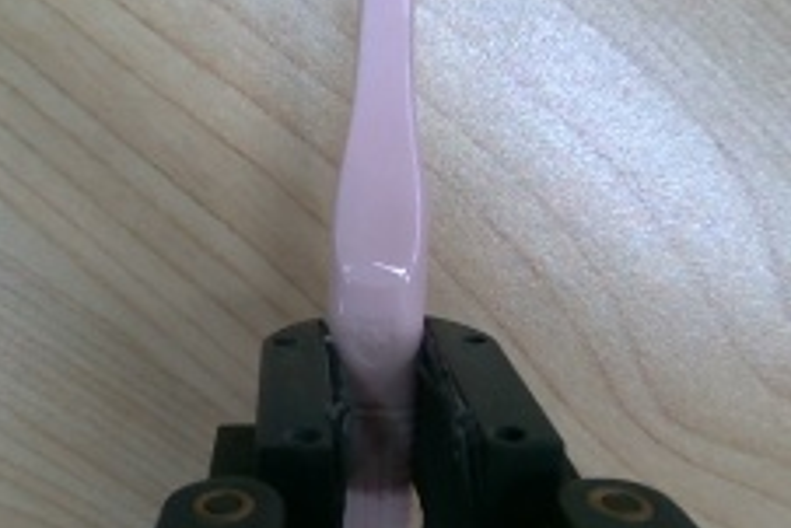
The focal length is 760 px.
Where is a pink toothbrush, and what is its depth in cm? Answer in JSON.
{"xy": [376, 309], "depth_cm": 9.2}
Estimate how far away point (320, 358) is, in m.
0.090
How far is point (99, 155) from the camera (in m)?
0.123
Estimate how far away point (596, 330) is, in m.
0.126
